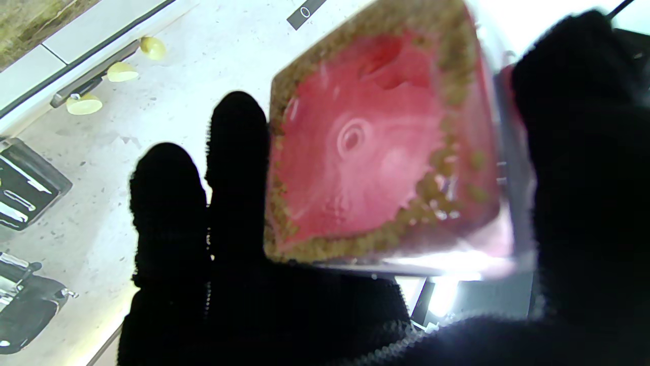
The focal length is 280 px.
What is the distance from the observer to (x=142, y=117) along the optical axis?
1.621ft

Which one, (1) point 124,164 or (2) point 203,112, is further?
(2) point 203,112

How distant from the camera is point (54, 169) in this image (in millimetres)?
422

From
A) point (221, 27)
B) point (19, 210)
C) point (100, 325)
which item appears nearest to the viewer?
point (19, 210)

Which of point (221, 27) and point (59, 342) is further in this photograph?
point (221, 27)

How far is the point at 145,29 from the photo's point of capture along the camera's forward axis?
1.668 feet

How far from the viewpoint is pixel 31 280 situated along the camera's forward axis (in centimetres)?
40.3

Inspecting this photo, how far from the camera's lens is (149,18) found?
51.3cm

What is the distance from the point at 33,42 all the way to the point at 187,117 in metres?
0.234

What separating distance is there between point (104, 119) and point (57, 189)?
13.1 cm

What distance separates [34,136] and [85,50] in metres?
0.161

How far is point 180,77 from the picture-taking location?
21.09 inches

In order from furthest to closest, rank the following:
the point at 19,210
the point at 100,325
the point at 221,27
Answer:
the point at 221,27 → the point at 100,325 → the point at 19,210

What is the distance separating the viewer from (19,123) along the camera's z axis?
1.318ft

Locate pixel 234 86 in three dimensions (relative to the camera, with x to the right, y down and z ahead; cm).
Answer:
(-17.5, -20.5, 59.8)

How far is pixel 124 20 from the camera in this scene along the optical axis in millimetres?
487

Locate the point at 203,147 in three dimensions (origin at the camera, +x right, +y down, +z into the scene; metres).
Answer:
(-0.222, -0.067, 0.548)

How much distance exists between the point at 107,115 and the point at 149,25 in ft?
0.625

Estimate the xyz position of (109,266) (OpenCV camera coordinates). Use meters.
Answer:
(-0.342, 0.140, 0.456)

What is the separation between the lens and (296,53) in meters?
0.700

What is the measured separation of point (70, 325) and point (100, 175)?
0.239 metres

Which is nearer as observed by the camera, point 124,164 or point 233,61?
point 124,164

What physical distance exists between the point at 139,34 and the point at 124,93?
116mm
